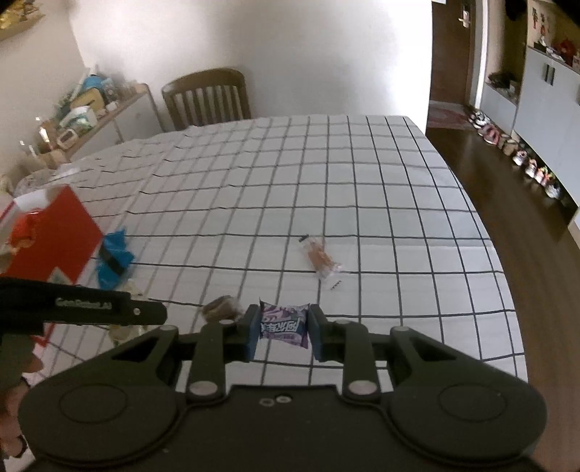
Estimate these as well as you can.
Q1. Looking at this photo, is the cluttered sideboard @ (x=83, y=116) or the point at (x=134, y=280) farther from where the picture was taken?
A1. the cluttered sideboard @ (x=83, y=116)

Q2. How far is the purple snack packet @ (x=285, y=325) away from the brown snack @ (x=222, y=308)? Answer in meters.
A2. 0.109m

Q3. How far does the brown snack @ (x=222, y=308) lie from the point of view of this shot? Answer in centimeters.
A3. 22.0cm

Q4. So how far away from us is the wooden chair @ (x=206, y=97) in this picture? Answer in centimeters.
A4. 104.2cm

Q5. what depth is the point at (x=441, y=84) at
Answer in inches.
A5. 80.4in

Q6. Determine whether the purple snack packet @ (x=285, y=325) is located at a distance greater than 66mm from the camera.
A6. yes

